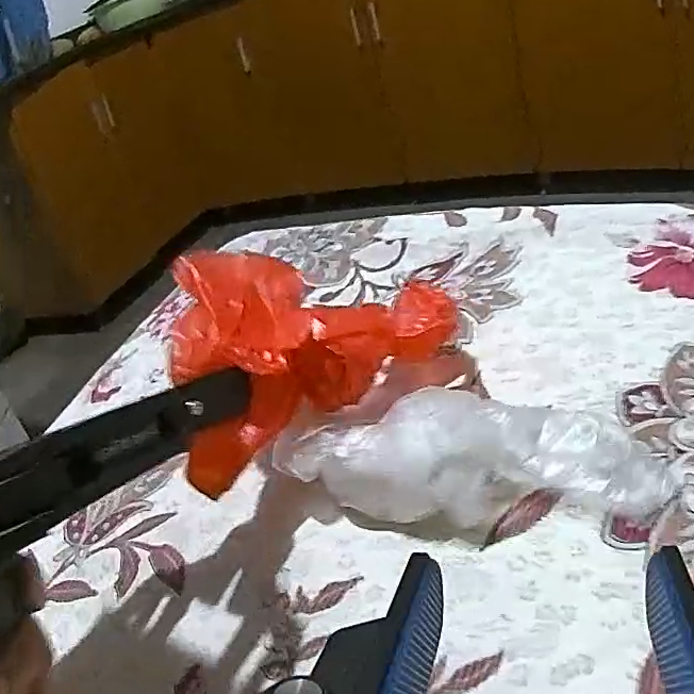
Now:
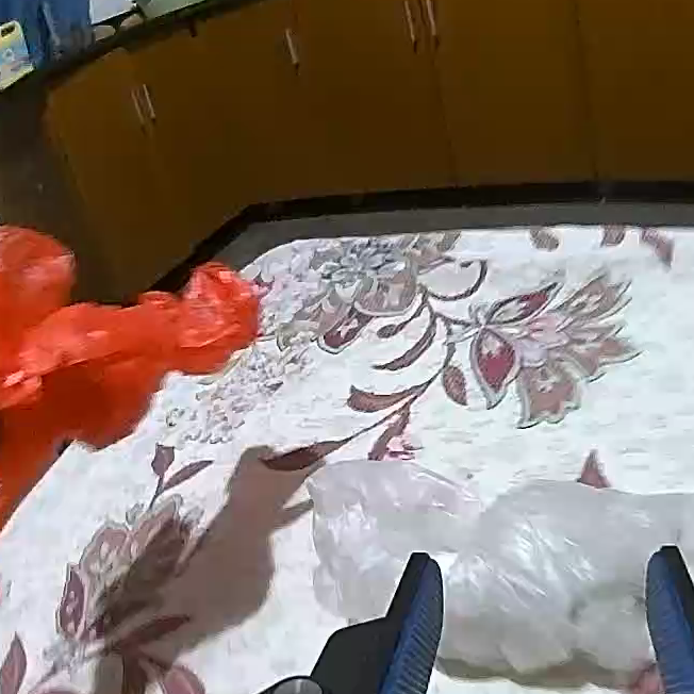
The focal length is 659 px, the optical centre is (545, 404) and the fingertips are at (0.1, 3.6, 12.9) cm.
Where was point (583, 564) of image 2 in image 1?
[443, 442]
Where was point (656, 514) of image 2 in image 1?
[516, 418]
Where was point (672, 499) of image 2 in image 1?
[537, 410]
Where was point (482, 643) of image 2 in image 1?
[378, 498]
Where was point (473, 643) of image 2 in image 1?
[370, 502]
